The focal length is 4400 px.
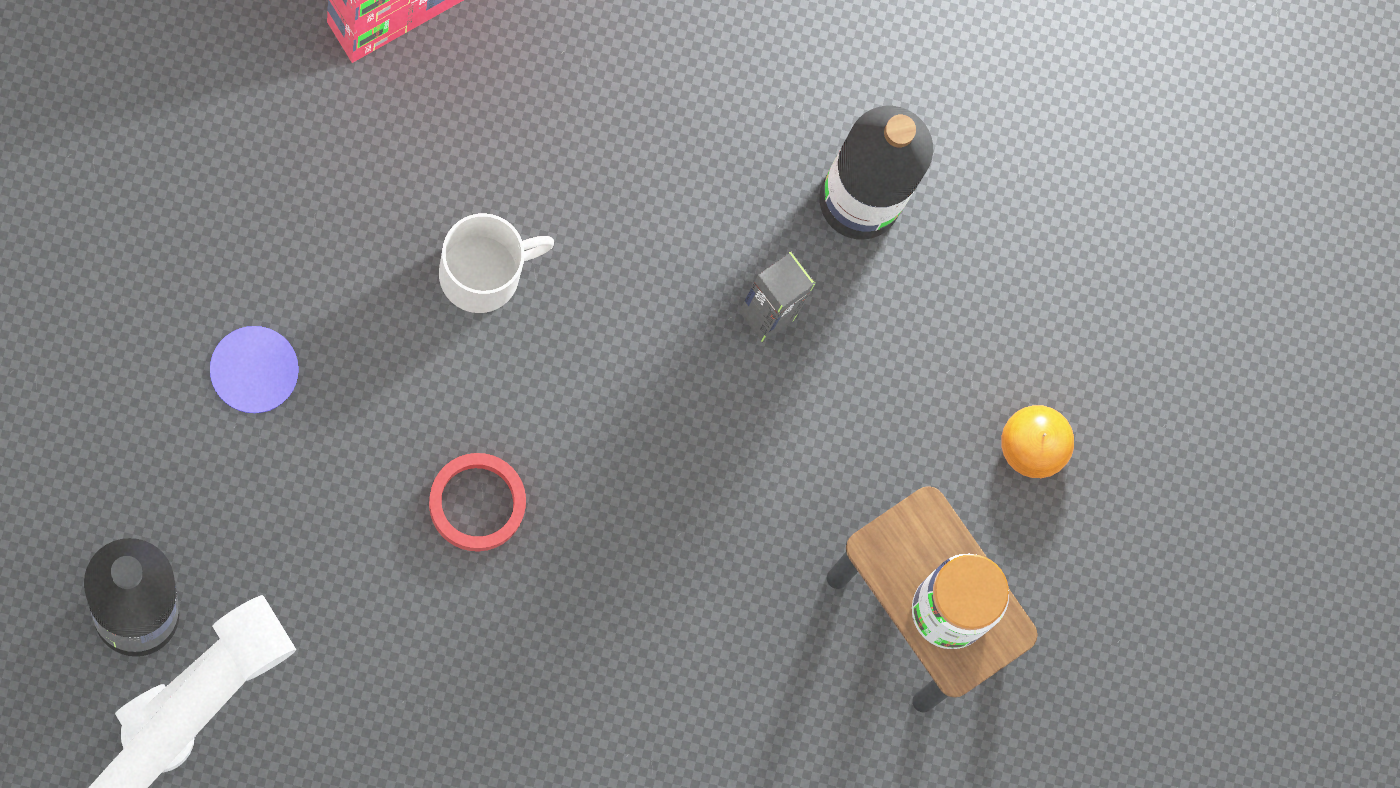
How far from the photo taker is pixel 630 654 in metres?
4.574

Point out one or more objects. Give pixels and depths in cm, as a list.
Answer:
- bottle (876, 172): 443.5 cm
- mug (485, 261): 463.1 cm

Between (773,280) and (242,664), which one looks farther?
(773,280)

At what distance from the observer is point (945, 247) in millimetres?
4686

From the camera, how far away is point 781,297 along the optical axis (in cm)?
446.6

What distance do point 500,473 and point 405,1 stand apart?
49.8cm

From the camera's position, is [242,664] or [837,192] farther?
[837,192]

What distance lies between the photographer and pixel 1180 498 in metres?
4.660

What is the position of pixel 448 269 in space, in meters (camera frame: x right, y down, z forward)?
(-0.259, -0.128, 4.528)

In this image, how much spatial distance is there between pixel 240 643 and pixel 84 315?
550 millimetres

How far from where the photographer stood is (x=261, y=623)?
418.9cm

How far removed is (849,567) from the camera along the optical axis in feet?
14.652

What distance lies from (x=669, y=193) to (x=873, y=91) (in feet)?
0.814

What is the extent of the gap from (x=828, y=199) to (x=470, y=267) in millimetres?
383

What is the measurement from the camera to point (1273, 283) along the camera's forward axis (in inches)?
185.55

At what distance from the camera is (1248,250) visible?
471.7 centimetres

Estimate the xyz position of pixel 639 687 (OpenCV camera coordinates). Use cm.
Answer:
(-6.3, 30.5, 456.9)
